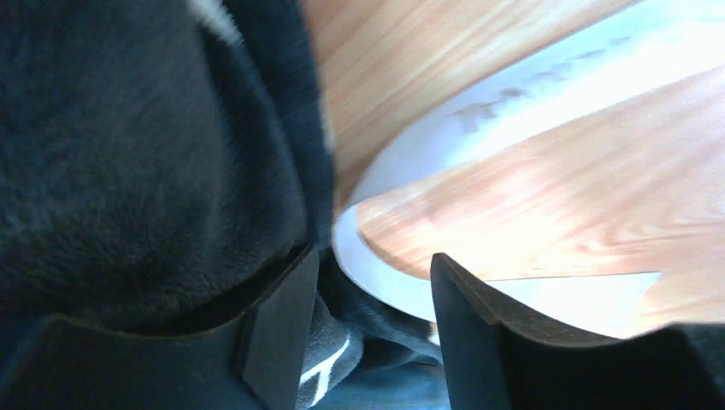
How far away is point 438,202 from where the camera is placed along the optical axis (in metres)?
0.159

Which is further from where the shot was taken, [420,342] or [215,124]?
[420,342]

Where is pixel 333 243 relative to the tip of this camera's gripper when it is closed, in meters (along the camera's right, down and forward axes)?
(-0.016, -0.003, 0.021)

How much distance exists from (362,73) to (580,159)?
8.4cm

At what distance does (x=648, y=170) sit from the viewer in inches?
5.19

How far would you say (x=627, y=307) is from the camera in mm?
185

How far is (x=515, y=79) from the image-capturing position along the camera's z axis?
11.8 cm

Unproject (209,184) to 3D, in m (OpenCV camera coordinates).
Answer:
(-0.040, -0.006, 0.092)

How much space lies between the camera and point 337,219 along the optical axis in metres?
0.170

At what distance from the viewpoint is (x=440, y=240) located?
17.5 centimetres

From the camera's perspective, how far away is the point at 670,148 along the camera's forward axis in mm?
125

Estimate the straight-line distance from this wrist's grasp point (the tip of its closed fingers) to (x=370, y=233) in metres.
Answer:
0.031

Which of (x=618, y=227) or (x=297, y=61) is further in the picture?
(x=618, y=227)

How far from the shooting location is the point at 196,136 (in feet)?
0.286

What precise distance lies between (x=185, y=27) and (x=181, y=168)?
1.28 inches

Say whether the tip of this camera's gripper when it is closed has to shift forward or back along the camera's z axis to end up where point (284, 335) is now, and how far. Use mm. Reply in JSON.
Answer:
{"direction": "back", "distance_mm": 37}

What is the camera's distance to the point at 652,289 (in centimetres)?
17.4

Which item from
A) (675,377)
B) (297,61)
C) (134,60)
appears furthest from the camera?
(297,61)

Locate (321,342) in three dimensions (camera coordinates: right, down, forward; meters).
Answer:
(-0.020, 0.056, 0.155)

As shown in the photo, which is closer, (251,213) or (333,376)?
(251,213)

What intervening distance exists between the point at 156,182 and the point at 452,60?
3.62 inches

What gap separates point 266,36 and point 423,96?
0.054 metres

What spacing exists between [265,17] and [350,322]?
5.69 inches

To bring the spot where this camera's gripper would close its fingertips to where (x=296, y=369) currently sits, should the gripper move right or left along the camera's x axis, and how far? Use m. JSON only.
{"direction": "left", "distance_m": 0.024}

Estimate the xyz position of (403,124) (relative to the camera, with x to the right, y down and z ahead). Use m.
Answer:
(0.013, -0.031, 0.136)

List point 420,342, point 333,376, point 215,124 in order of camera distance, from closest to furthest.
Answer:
point 215,124 → point 333,376 → point 420,342

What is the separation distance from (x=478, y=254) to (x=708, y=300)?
110 mm
